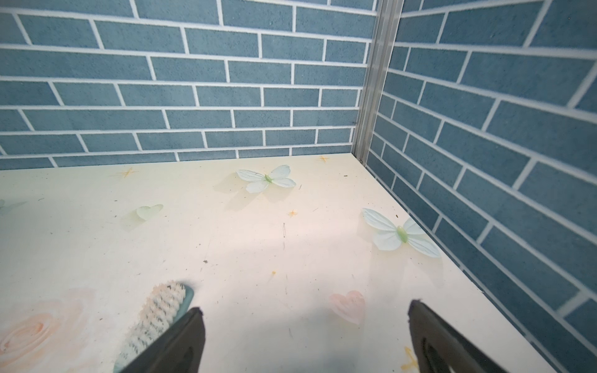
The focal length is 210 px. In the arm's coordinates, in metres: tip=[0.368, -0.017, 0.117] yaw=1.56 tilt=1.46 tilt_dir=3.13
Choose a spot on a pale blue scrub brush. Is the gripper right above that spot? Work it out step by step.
Pale blue scrub brush: pixel (158, 316)
Where the gripper would land: below the image
Offset right in the image ≈ -0.126 m
Offset up in the image ≈ 0.051 m
Image right, in the arm's axes = (cos(yaw), sin(yaw)) = (cos(1.56), sin(1.56)) = (0.011, 1.000)
Image up, in the arm's axes = (-sin(yaw), cos(yaw)) = (-1.000, 0.011)
Move = offset right * image right + offset up * image up = -0.126 * (0.011, 1.000) + 0.051 * (-1.000, 0.011) = (-0.052, -0.125) m
Target = tip + move = (0.368, -0.017) + (-0.052, -0.125) = (0.316, -0.142) m
Distance to move = sqrt((-0.052)^2 + (-0.125)^2) = 0.135 m
Lined up (within 0.02 m)? 0.135 >= 0.02, so no
